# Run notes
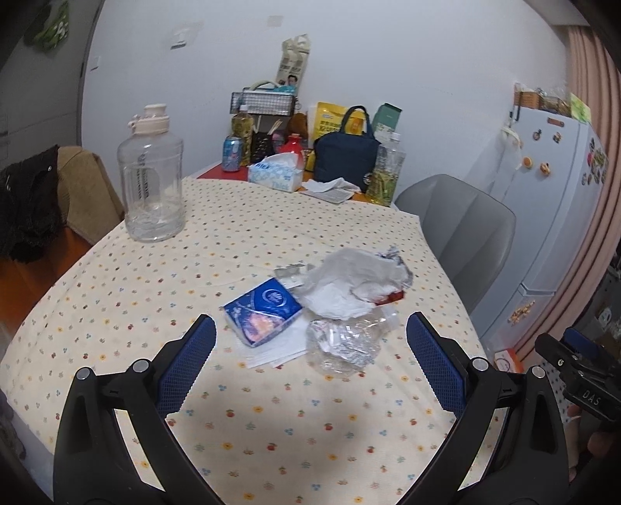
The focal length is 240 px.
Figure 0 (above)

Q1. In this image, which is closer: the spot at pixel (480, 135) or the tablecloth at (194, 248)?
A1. The tablecloth at (194, 248)

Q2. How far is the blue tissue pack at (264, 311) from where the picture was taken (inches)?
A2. 9.6 in

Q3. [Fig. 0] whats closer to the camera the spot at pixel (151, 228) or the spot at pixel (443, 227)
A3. The spot at pixel (151, 228)

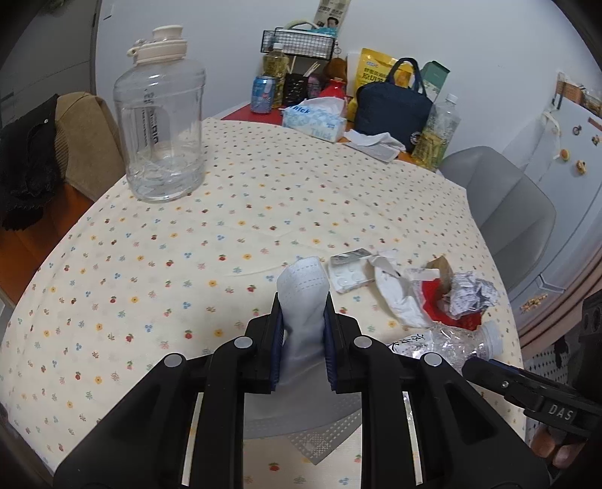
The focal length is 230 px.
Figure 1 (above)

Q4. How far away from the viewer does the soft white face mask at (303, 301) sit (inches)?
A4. 3.9 in

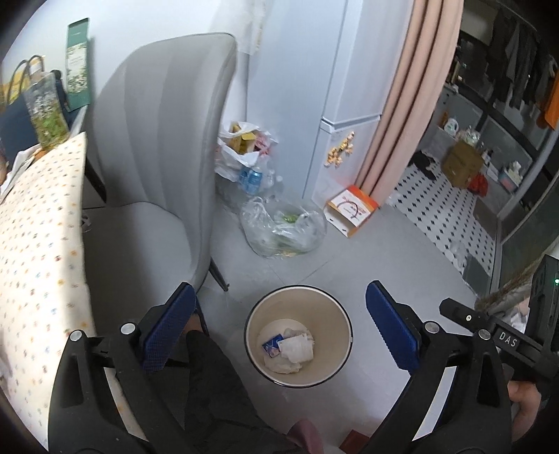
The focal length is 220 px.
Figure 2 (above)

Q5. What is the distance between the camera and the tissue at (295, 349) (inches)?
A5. 22.6 in

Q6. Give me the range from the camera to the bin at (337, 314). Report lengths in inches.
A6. 18.8 in

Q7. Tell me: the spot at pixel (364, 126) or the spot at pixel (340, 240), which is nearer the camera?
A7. The spot at pixel (364, 126)

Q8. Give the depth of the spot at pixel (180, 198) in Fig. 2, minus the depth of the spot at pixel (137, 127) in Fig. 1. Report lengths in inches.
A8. 10.7 in

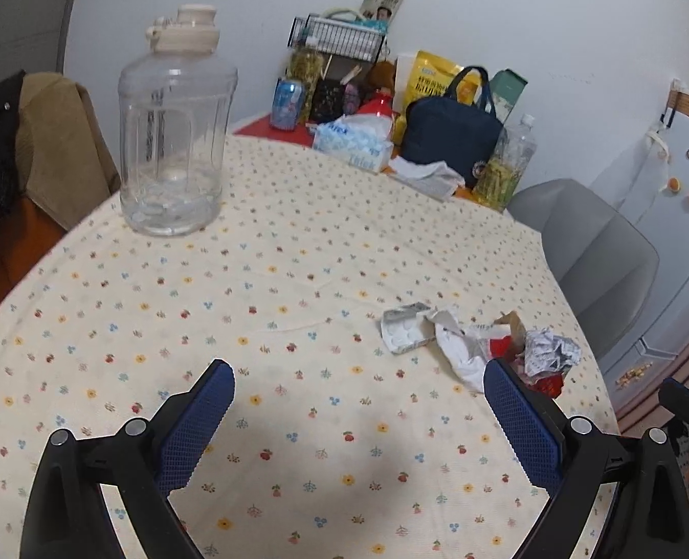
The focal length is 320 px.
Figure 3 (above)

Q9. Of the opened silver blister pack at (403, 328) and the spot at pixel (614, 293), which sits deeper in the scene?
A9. The spot at pixel (614, 293)

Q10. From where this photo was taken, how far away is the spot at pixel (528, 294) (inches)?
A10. 15.6 in

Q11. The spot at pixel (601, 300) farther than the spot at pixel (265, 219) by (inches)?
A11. 7.9 in

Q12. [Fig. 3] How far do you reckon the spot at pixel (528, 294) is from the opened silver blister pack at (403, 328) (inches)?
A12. 9.5 in

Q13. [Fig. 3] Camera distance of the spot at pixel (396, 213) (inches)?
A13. 18.1 in

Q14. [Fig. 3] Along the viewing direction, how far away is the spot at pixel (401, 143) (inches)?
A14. 28.4 in

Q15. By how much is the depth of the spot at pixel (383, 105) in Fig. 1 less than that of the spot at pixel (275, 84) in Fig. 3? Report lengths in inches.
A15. 13.1 in

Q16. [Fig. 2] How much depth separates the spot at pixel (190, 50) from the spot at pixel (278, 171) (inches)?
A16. 30.6 in

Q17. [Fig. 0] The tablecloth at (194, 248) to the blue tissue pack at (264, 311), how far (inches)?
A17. 7.5 in

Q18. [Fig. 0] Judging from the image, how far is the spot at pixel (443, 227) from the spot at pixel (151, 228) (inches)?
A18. 33.5 in

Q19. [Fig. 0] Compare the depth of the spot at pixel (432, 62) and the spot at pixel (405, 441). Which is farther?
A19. The spot at pixel (432, 62)

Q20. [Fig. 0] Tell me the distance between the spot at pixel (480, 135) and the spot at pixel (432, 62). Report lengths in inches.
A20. 18.1 in

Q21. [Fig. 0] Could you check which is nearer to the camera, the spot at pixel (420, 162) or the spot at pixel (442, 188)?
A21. The spot at pixel (442, 188)

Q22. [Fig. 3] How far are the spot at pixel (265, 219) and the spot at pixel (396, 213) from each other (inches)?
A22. 7.9 in

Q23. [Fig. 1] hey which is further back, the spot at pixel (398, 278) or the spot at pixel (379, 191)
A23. The spot at pixel (379, 191)

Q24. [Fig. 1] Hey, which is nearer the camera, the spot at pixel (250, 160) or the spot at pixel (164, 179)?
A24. The spot at pixel (164, 179)

